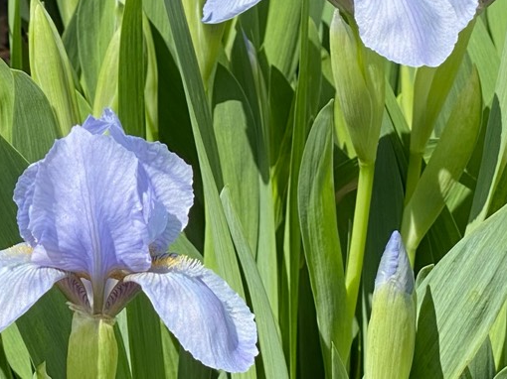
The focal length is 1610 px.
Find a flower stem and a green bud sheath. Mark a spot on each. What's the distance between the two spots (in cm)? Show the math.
Flower stem: pixel (359, 234), depth ≈ 52.7 cm
Green bud sheath: pixel (358, 87), depth ≈ 51.6 cm
Offset across the image ≈ 4.9 cm
Depth offset = 52.7 − 51.6 = 1.1 cm
Distance = √(offset across the image² + depth offset²) = √(4.9² + 1.1²) = 5.0 cm
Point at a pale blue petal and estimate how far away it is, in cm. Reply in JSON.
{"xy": [88, 207], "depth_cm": 45.0}
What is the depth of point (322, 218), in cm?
53.0
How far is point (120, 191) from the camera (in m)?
0.451
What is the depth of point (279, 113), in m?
0.641
